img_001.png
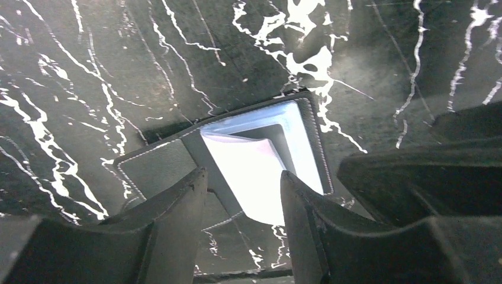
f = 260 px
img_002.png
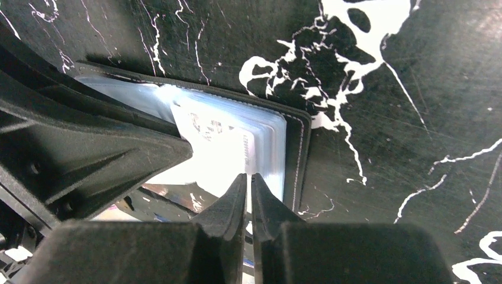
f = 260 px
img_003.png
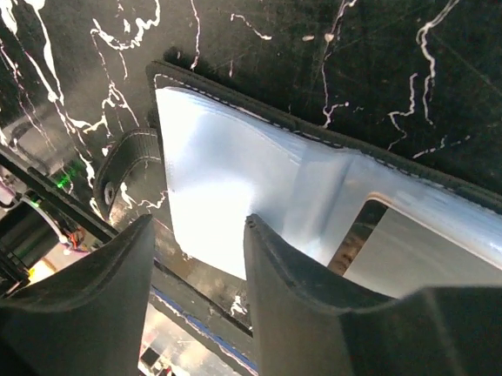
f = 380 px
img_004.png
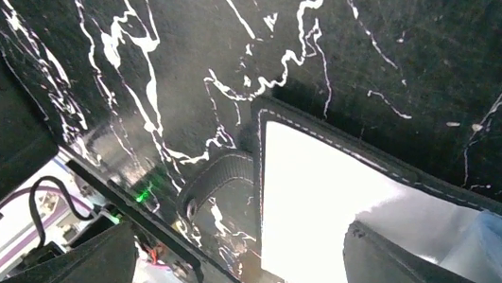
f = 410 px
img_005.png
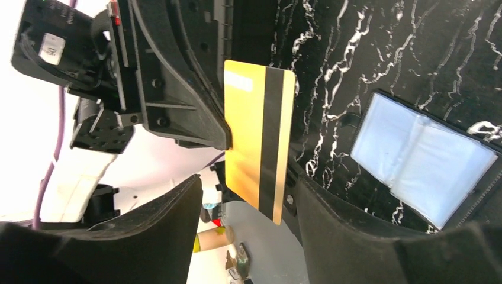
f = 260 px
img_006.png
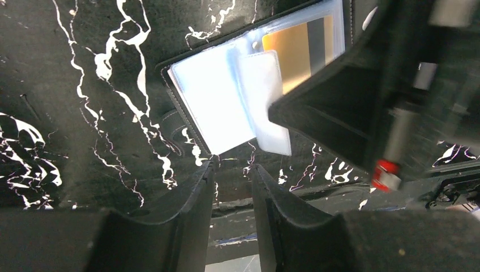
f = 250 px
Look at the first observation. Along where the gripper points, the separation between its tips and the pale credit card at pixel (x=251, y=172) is 3.2 cm.
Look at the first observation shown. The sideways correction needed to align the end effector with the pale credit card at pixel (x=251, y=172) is 0.7 cm to the right.
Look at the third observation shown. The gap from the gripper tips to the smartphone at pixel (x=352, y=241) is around 5.8 cm.
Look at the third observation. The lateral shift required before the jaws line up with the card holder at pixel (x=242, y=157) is 1.5 cm to the right.
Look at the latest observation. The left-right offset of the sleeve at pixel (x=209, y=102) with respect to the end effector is 1.9 cm to the left.
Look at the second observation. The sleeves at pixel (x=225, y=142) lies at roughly 14.4 cm from the camera.
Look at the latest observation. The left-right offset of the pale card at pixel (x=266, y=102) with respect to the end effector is 2.5 cm to the right.
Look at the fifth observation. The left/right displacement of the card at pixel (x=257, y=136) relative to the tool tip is 0.5 cm to the right.
